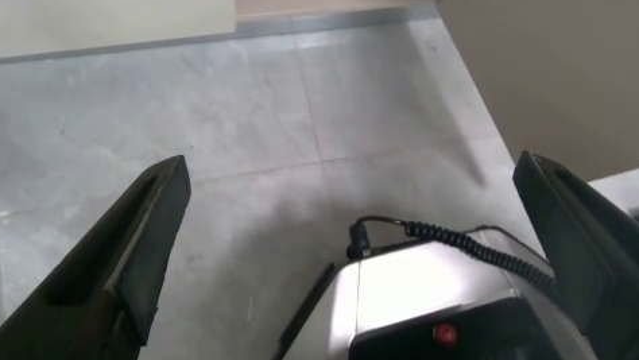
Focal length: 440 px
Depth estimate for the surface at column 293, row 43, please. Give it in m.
0.871m

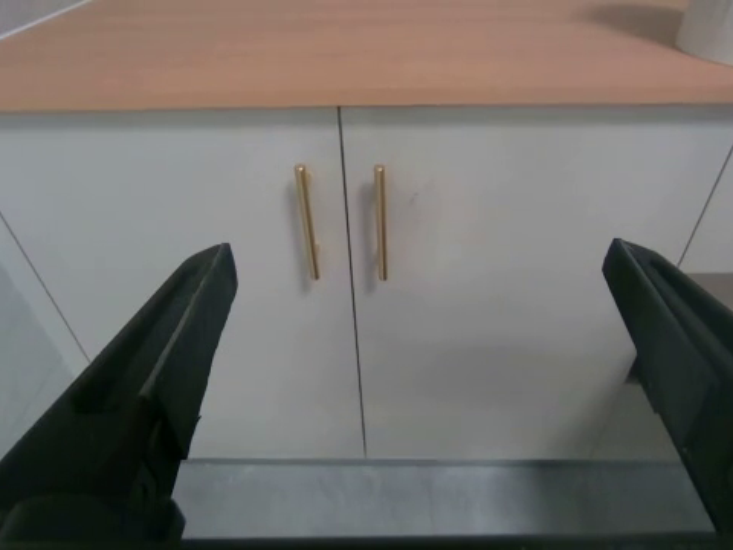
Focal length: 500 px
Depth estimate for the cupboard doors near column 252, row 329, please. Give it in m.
0.671m

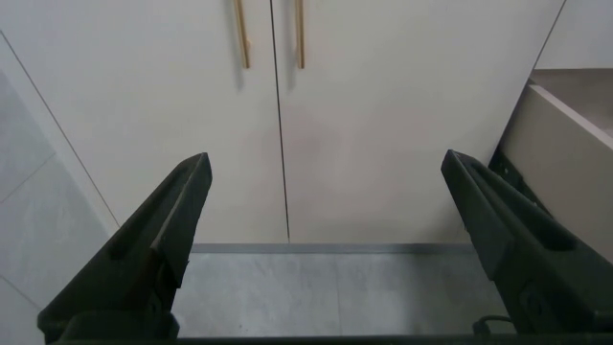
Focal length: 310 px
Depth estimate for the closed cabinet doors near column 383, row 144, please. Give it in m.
0.570m

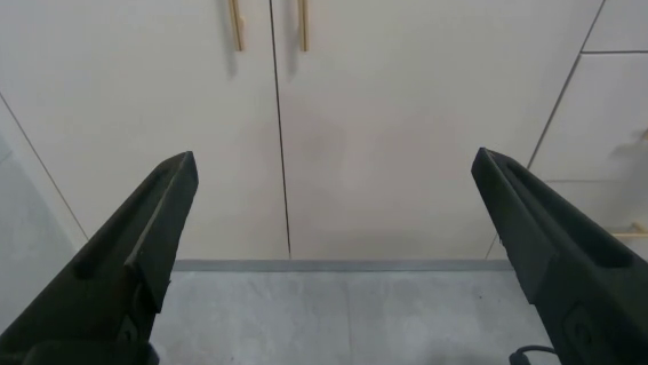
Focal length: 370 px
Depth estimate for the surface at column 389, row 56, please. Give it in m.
0.489m

